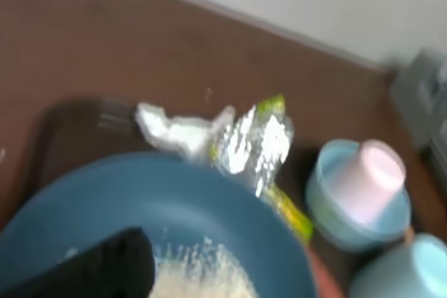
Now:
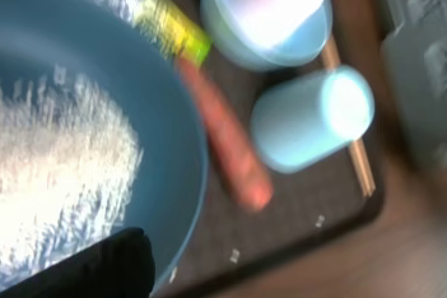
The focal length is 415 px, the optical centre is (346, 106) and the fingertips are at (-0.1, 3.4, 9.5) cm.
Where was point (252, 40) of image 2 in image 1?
[352, 218]
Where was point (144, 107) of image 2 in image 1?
[268, 271]
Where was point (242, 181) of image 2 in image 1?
out of view
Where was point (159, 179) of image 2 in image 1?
out of view
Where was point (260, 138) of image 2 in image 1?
out of view
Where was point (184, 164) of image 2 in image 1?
out of view
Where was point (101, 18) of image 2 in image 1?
[245, 197]
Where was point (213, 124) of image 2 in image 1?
[322, 289]
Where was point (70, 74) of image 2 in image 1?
[214, 244]
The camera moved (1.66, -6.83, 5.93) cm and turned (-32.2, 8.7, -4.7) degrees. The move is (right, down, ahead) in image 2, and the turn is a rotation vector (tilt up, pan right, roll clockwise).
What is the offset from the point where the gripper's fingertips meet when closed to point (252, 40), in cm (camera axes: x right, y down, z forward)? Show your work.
In image 1: (352, 218)
Lens distortion: small
With the camera's turn undone = (352, 218) rotated by (32.2, -8.7, 4.7) degrees = (287, -25)
Parallax in y = -25 − 40 = -65 px
Pixels from centre = -25 − 106 = -131 px
Depth = (focal length × move down − pixels from centre × move ahead) ÷ parallax = (415 × (-6.83) − (-131) × 5.93) ÷ (-65) = (-2834.45 − (-776.83)) ÷ (-65) = -2057.62 ÷ (-65) = 31.7 cm
Right of the camera = (x − centre x) × depth ÷ focal length = (252 − 346) × 31.7 ÷ 415 = -7.2 cm
Down from the camera = (y − centre y) × depth ÷ focal length = (40 − 106) × 31.7 ÷ 415 = -5.0 cm
From the fingertips = (right, down, depth) − fingertips = (-7.2, -5.0, 31.7) − (-0.1, 3.4, 9.5) = (-7.1, -8.4, 22.2) cm
If I closed now, would that point be between the fingertips? no
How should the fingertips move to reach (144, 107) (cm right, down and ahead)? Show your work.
In image 1: (268, 271)
Lens distortion: small
With the camera's turn undone = (268, 271) rotated by (32.2, -8.7, 4.7) degrees = (201, 21)
Parallax in y = 21 − 107 = -86 px
Pixels from centre = 21 − 106 = -85 px
Depth = (focal length × move down − pixels from centre × move ahead) ÷ parallax = (415 × (-6.83) − (-85) × 5.93) ÷ (-86) = (-2834.45 − (-504.05)) ÷ (-86) = -2330.4 ÷ (-86) = 27.1 cm
Right of the camera = (x − centre x) × depth ÷ focal length = (144 − 346) × 27.1 ÷ 415 = -13.2 cm
Down from the camera = (y − centre y) × depth ÷ focal length = (107 − 106) × 27.1 ÷ 415 = 0.1 cm
From the fingertips = (right, down, depth) − fingertips = (-13.2, 0.1, 27.1) − (-0.1, 3.4, 9.5) = (-13.1, -3.3, 17.6) cm
If I closed now, would that point be between the fingertips? no
